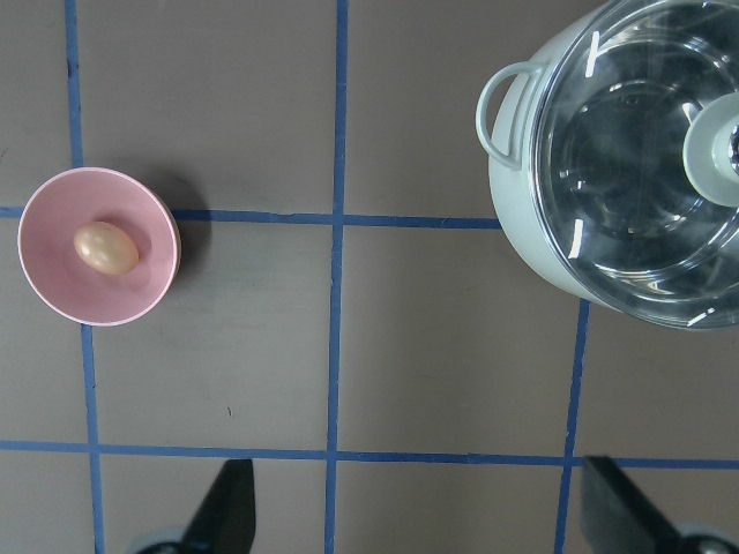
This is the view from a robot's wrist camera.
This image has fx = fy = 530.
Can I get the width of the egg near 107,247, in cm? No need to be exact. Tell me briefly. Edge to edge, the egg near 107,247 spans 6 centimeters.
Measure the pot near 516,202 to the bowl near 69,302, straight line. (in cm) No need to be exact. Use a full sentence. In the real scene, the pot near 516,202 and the bowl near 69,302 are separated by 39 centimeters, point to point.
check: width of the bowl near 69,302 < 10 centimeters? No
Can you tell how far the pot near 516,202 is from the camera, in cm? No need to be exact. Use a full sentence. In camera coordinates, the pot near 516,202 has a depth of 41 centimeters.
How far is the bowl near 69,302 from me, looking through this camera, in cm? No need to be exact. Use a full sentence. Looking through the camera, the bowl near 69,302 is about 47 centimeters away.
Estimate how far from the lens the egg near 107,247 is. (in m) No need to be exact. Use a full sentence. The egg near 107,247 appears at a camera distance of 0.48 meters.
